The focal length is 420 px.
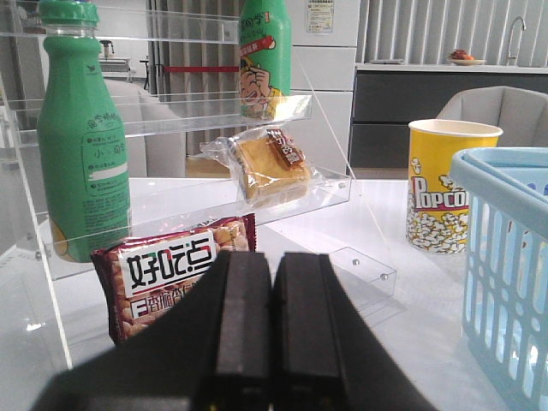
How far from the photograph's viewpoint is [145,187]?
0.878 metres

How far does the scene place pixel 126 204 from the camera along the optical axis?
0.369 meters

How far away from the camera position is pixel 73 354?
1.303 feet

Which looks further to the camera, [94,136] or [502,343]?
[502,343]

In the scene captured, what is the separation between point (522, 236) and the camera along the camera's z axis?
0.982 feet

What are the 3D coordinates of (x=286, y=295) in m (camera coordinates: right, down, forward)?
(0.003, 0.024, 0.091)

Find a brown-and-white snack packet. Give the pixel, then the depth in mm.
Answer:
[168,273], 339 mm

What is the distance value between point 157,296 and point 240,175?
0.167m

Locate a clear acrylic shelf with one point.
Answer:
(197,200)

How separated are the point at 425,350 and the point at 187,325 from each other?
1.297 feet

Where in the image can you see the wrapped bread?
[269,166]

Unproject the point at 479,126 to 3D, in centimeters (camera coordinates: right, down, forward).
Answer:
(29.7, -8.7, 61.4)

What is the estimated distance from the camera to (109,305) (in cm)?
32.1

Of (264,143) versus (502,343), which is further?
(264,143)

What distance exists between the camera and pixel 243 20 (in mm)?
502

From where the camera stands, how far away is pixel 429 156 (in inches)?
22.40

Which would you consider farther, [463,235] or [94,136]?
[463,235]

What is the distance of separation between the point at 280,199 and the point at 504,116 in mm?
1524

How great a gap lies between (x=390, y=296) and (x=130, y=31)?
0.426m

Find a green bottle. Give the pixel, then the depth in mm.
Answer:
[81, 145], 326 mm

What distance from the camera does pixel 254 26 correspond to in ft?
1.618
